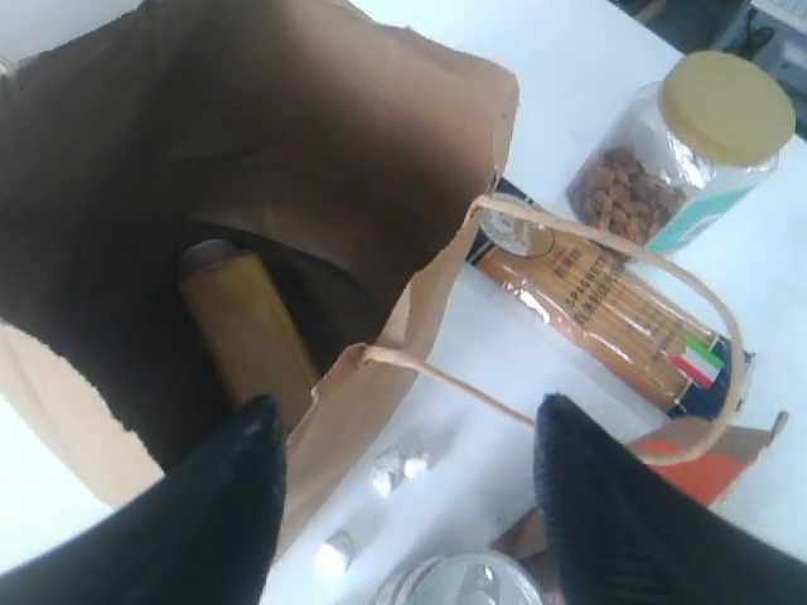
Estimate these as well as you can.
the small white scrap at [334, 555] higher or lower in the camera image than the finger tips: lower
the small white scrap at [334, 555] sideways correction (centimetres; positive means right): -4.4
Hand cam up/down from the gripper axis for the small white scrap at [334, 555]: down
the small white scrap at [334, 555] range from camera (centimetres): 39.0
